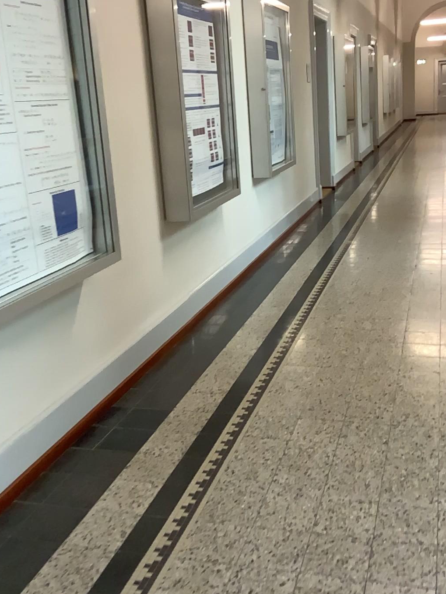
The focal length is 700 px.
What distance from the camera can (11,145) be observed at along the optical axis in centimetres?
252

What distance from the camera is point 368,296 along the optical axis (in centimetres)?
482

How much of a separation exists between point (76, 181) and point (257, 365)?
1421mm

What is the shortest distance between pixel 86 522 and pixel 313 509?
0.79 m

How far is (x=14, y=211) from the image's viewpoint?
2.55 meters

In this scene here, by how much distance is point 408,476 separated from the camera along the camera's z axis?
2.62m

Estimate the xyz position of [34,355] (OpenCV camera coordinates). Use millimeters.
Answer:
(-746, 229, 2832)

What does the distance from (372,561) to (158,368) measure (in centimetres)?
190

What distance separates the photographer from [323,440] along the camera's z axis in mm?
2928

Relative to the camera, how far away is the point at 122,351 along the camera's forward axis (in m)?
3.61

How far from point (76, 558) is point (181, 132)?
2.46 meters

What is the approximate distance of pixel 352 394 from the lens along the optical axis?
3.34 metres

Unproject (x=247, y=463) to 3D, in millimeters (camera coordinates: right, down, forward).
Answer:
(98, 653, 2801)

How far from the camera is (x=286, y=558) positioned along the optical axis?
2.24 meters

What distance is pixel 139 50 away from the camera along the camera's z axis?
11.6 feet

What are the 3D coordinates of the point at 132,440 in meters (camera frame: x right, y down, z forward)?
(-0.39, 0.61, 3.07)

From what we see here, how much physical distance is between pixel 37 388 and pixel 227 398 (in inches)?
37.0
